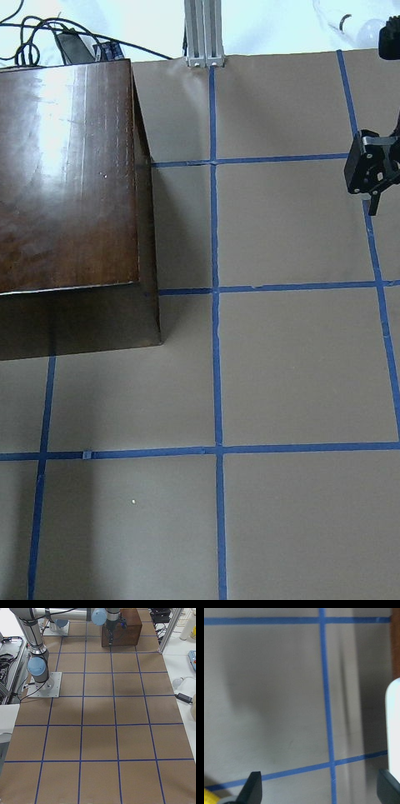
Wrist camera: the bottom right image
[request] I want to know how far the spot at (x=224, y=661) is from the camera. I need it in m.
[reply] 0.273
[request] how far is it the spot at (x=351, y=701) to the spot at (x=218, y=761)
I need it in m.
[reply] 0.241
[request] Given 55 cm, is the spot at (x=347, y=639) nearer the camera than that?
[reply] yes
